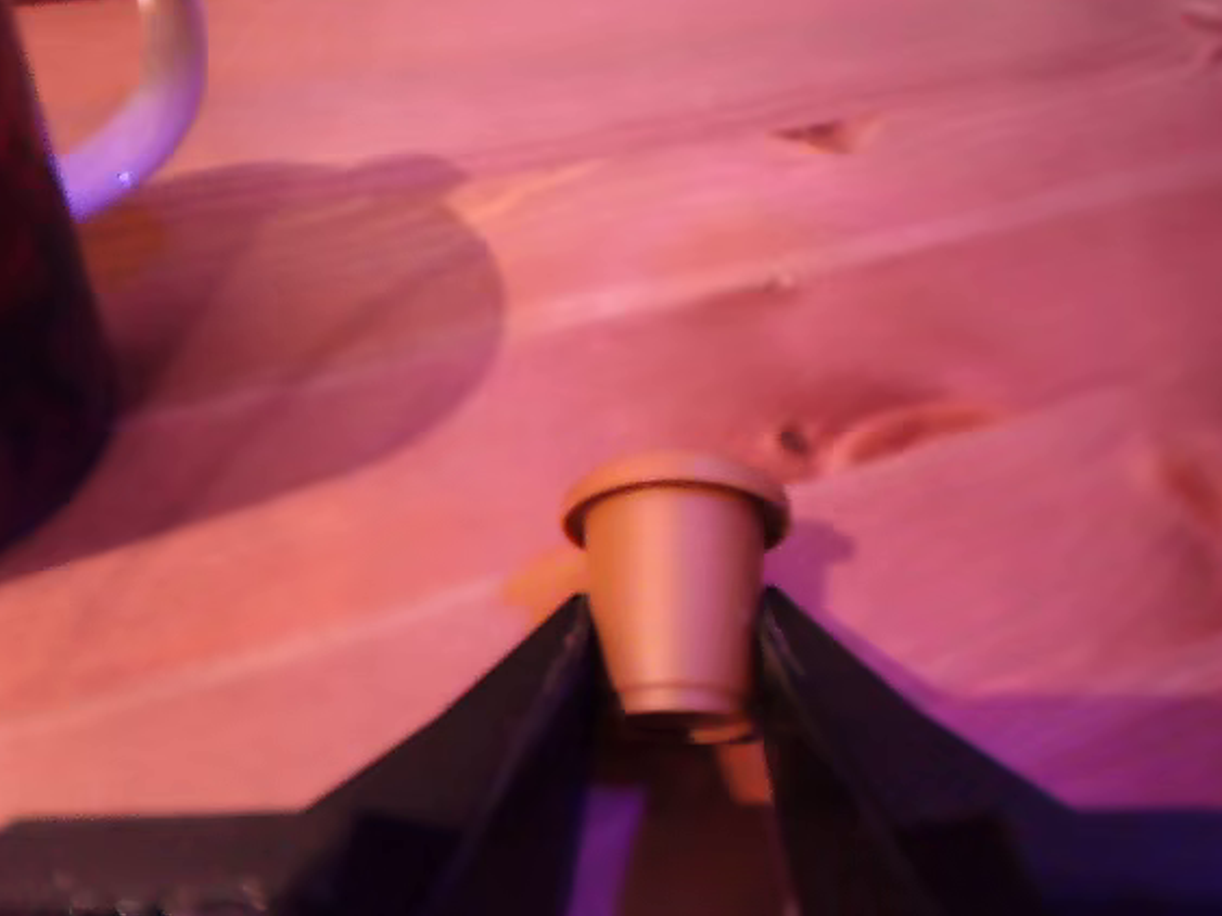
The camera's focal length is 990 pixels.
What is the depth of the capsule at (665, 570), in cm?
11.9
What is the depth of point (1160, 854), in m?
0.05
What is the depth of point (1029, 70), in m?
0.25
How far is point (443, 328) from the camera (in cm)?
17.2
